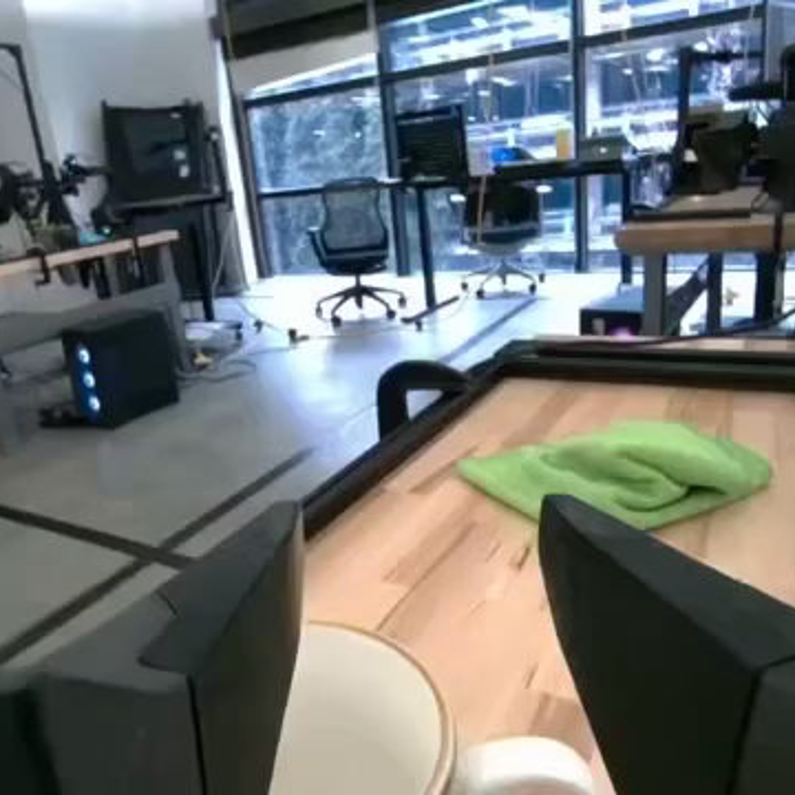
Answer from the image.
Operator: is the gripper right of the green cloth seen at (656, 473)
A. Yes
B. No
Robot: B.
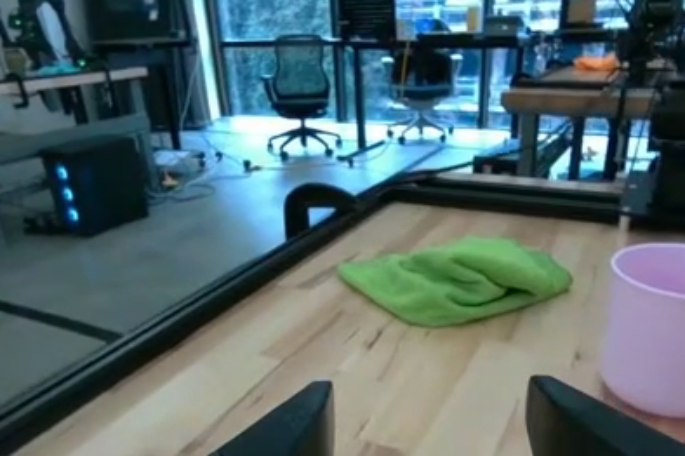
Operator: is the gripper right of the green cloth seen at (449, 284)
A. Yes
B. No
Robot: B.
